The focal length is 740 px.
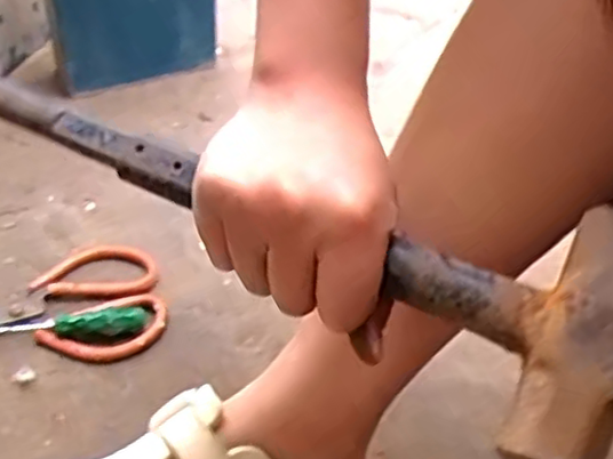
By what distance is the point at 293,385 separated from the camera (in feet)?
1.325

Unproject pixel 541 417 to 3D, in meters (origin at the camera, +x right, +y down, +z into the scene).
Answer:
(0.082, 0.065, 0.270)

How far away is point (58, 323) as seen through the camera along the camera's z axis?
0.570m

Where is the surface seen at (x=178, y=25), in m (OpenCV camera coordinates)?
(-0.144, -0.231, 0.810)

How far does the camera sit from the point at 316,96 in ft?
1.051

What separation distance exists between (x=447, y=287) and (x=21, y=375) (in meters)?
0.377

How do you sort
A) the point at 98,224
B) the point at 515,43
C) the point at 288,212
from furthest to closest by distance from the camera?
the point at 98,224
the point at 515,43
the point at 288,212

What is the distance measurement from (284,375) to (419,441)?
0.176 meters

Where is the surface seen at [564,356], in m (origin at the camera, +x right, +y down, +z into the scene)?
(0.093, 0.045, 0.275)

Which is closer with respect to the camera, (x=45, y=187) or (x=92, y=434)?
(x=92, y=434)

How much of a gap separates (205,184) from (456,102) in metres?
0.123

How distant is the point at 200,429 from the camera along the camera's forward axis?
400 mm

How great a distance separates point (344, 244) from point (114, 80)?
0.589m

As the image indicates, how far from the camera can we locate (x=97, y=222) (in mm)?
667

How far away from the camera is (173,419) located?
408mm

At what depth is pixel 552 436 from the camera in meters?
0.267

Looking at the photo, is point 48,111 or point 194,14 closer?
point 48,111

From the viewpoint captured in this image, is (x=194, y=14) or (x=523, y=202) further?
(x=194, y=14)

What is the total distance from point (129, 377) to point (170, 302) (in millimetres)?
74

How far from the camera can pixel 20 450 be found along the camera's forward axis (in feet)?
1.691

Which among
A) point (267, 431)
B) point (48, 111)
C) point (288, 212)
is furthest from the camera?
point (267, 431)

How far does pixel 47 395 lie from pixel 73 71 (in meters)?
0.368

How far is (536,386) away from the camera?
27.6 centimetres
